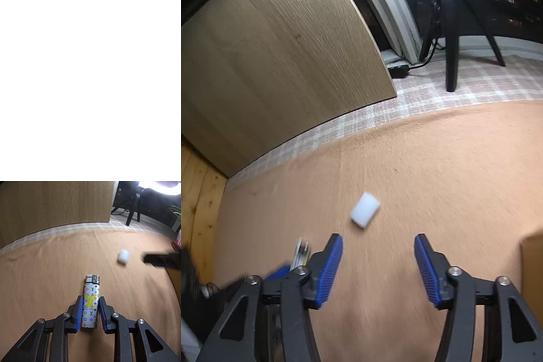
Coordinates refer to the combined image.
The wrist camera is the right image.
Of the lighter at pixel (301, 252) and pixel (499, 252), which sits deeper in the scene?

lighter at pixel (301, 252)

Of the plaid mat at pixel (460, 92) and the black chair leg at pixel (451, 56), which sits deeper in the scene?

plaid mat

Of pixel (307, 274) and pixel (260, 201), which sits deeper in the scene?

pixel (260, 201)

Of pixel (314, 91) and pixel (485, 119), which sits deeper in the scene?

pixel (314, 91)

